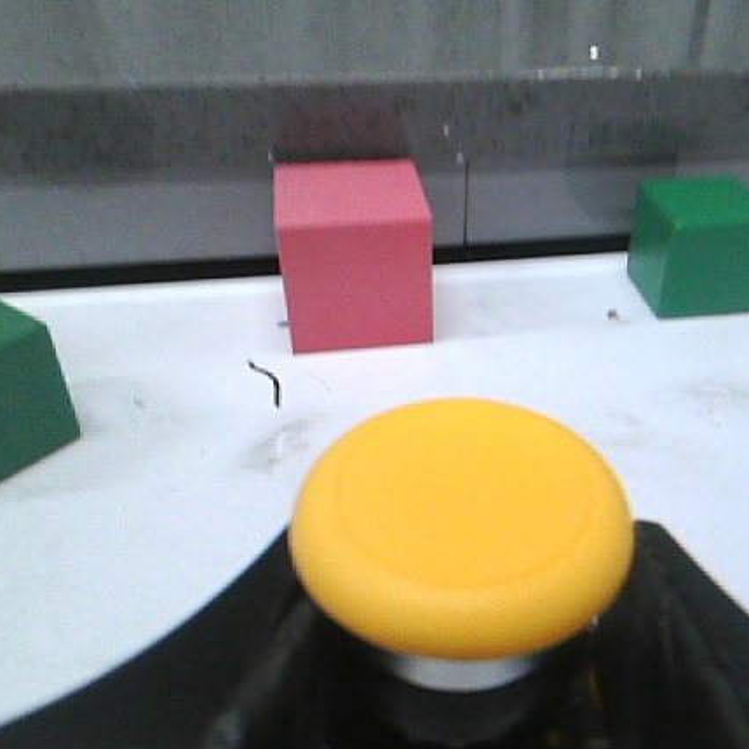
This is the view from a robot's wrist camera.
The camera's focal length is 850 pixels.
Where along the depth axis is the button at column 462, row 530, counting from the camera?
9 cm

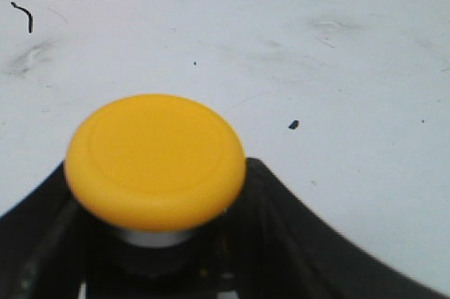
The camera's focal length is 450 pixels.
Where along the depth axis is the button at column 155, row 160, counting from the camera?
9 cm

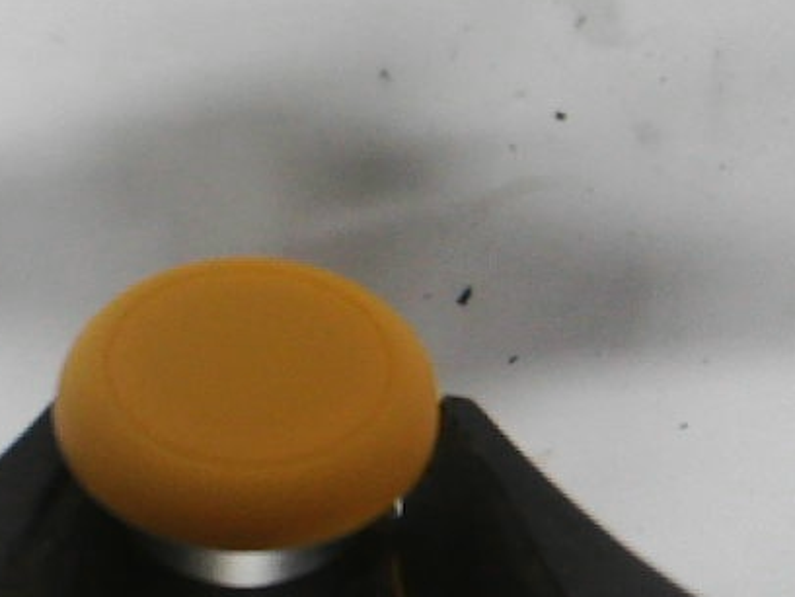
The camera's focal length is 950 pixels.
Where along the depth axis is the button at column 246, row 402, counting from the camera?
9 cm

